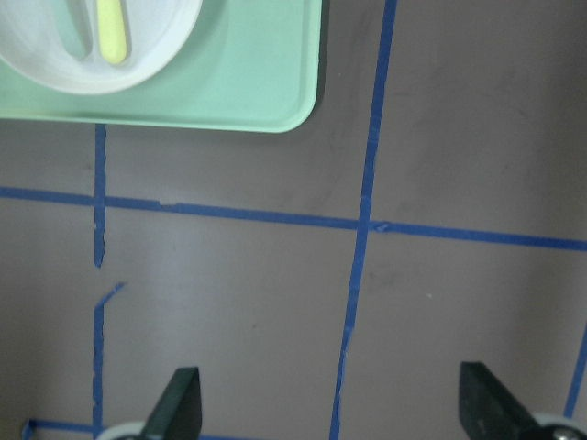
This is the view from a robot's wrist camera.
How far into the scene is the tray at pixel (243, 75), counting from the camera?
0.364 m.
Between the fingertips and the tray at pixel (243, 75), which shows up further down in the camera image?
The fingertips are further down in the camera image.
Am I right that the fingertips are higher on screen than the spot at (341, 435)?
Yes.
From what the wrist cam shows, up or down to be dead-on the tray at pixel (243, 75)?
Head up to aim at the tray at pixel (243, 75).
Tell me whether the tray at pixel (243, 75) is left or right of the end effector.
Left, that's it.
